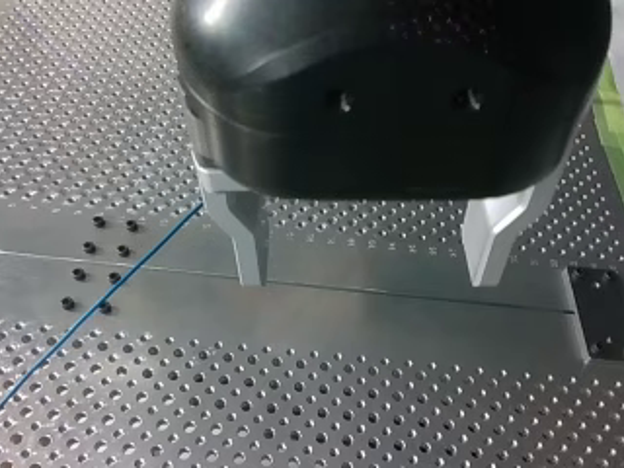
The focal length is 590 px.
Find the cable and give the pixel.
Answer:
[77, 326]

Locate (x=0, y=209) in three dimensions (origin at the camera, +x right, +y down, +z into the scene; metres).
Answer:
(-0.287, -0.022, 0.556)

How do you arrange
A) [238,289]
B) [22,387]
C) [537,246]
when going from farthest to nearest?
[537,246]
[238,289]
[22,387]

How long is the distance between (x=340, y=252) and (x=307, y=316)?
0.08m

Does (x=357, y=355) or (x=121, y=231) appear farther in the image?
(x=121, y=231)

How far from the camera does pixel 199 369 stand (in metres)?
0.47

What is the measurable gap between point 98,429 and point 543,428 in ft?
1.13

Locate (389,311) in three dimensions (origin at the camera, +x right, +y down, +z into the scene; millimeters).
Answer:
(69, 69, 524)

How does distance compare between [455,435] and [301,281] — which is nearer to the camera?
[455,435]

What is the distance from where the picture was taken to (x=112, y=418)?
0.45 metres

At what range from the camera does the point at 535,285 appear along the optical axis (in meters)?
0.56

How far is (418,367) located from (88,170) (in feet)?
1.22

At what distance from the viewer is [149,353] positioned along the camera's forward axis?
48.0 centimetres

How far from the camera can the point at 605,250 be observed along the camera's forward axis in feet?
1.95

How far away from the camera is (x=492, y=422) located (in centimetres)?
46.7

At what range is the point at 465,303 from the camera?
53.7 centimetres

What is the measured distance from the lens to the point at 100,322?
492 mm

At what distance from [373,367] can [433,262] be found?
0.13 meters
